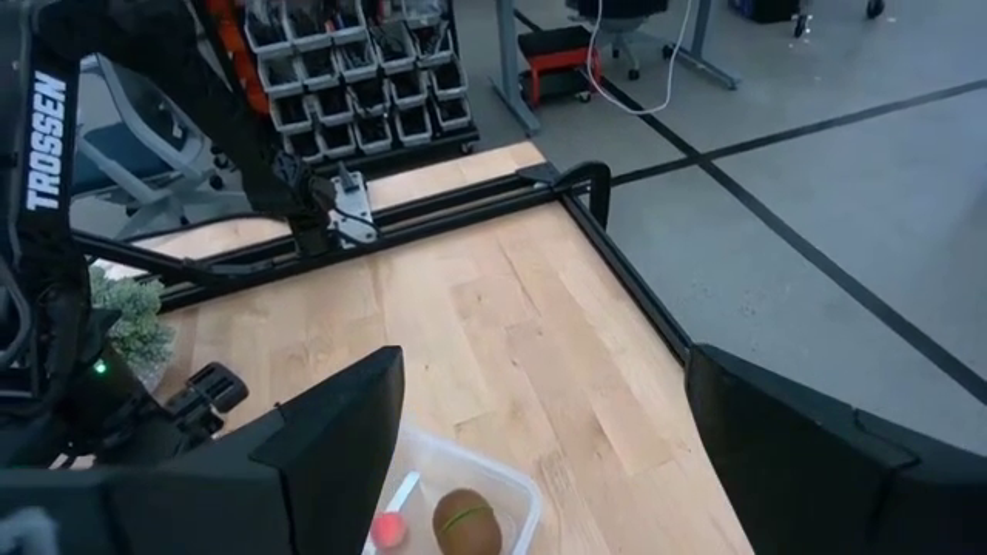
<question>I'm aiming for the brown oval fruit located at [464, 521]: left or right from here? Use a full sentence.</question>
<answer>In this image, the brown oval fruit located at [464, 521] sits on the gripper's left.</answer>
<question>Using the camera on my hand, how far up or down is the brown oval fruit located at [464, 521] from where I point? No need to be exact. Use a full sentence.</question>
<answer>In the wrist view, the vertical jog that puts the tool tip in line with the brown oval fruit located at [464, 521] is 27 centimeters down.</answer>
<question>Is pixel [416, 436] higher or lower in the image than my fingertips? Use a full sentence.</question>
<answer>Pixel [416, 436] is lower in the image.</answer>
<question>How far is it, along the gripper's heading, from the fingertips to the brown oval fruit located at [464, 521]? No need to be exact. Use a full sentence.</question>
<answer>The forward distance from the fingertips along the gripper's pointing direction to the brown oval fruit located at [464, 521] is 21 centimeters.</answer>
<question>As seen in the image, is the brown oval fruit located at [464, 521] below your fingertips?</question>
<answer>Yes.</answer>
